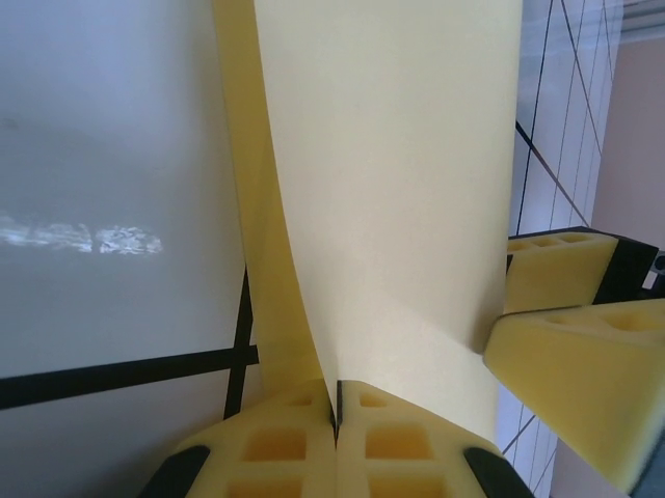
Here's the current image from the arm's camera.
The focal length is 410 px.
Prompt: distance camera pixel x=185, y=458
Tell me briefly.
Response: Relative to the camera, pixel x=185, y=458 sits at a depth of 6.1 cm.

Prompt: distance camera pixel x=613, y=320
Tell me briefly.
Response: Relative to the camera, pixel x=613, y=320 sits at a depth of 10.0 cm.

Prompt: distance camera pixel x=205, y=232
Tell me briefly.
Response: Relative to the camera, pixel x=205, y=232 sits at a depth of 7.0 cm.

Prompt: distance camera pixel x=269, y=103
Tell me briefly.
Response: Relative to the camera, pixel x=269, y=103 sits at a depth of 7.4 cm.

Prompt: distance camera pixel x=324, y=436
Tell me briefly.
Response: Relative to the camera, pixel x=324, y=436 sits at a depth of 6.7 cm.

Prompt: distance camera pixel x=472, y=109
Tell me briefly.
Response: Relative to the camera, pixel x=472, y=109 sits at a depth of 11.6 cm.

